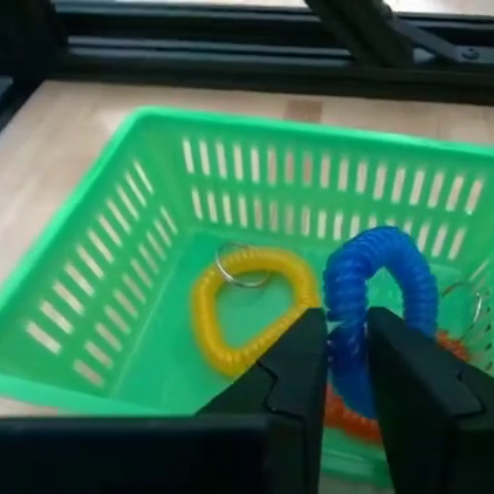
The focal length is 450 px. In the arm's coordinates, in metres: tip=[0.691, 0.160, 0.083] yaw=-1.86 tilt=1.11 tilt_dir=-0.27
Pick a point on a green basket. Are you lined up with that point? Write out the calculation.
Green basket: pixel (122, 268)
Where the gripper would land if it went straight down: (343, 324)
Offset right in the image ≈ -0.077 m
Offset up in the image ≈ 0.045 m
Image right, in the arm's axes = (cos(yaw), sin(yaw)) = (cos(-1.86), sin(-1.86)) = (-0.285, -0.958)
Image up, in the arm's axes = (-sin(yaw), cos(yaw)) = (0.958, -0.285)
Move = offset right × image right + offset up × image up = -0.077 × (-0.285, -0.958) + 0.045 × (0.958, -0.285) = (0.065, 0.061) m
New position = tip + move = (0.691, 0.160) + (0.065, 0.061) = (0.756, 0.221) m
Distance to move = √(0.065² + 0.061²) = 0.089 m
Lined up (within 0.02 m)? 0.089 ≥ 0.02, so no
